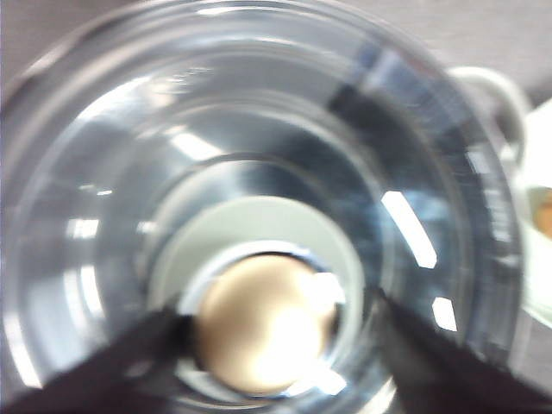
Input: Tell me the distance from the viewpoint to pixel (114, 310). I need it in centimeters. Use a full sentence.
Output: The z-distance from the camera to pixel (114, 310) is 23.3cm.
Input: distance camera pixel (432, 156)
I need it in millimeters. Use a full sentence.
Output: Pixel (432, 156) sits 201mm from the camera.
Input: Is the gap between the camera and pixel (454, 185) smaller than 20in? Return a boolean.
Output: true
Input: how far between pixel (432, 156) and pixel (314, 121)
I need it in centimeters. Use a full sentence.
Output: Going straight from pixel (432, 156) to pixel (314, 121) covers 6.8cm.
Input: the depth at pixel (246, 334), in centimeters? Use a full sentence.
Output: From the lens, pixel (246, 334) is about 11.0cm away.
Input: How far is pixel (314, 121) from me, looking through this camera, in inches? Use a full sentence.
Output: Pixel (314, 121) has a depth from the camera of 8.9in.
